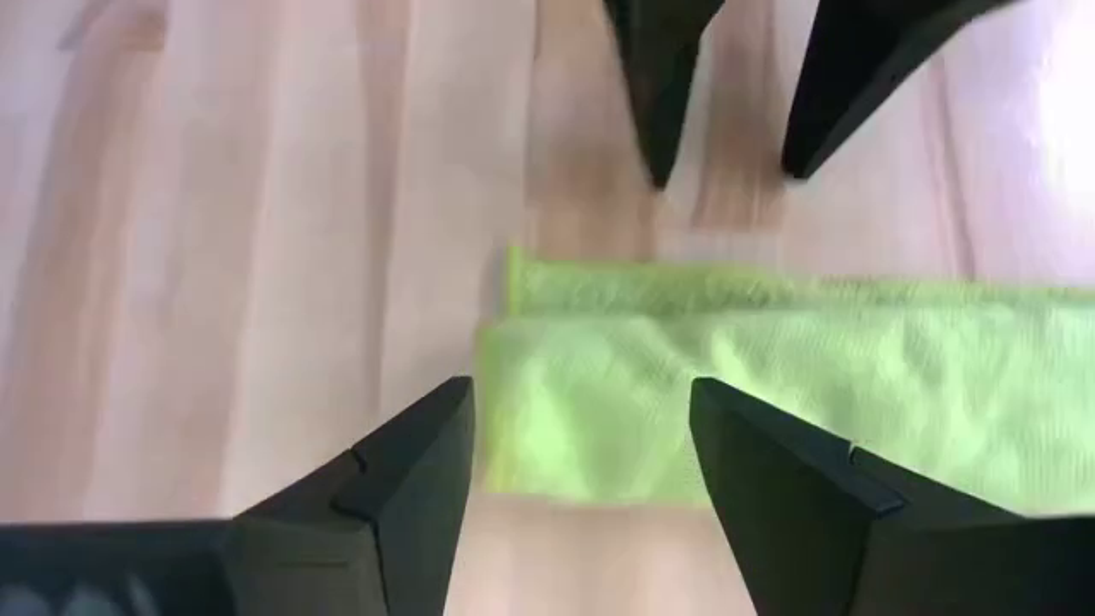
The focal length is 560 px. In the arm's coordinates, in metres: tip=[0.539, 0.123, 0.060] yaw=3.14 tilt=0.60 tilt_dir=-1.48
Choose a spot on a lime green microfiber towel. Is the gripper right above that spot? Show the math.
Lime green microfiber towel: pixel (936, 370)
Spot straight below the gripper: (597, 415)
Error right in the picture ≈ 0.102 m
Error up in the picture ≈ 0.013 m
Picture right, in the arm's axes = (cos(yaw), sin(yaw)) = (cos(3.14), sin(3.14)) = (-1.000, 0.002)
Picture up, in the arm's axes = (-sin(yaw), cos(yaw)) = (-0.002, -1.000)
Move = error right * picture right + error up * picture up = 0.102 * (-1.000, 0.002) + 0.013 * (-0.002, -1.000) = (-0.102, -0.013) m
New position = tip + move = (0.539, 0.123) + (-0.102, -0.013) = (0.437, 0.110) m
Distance to move = sqrt((-0.102)^2 + (-0.013)^2) = 0.103 m
Lined up (within 0.02 m)? 0.103 >= 0.02, so no
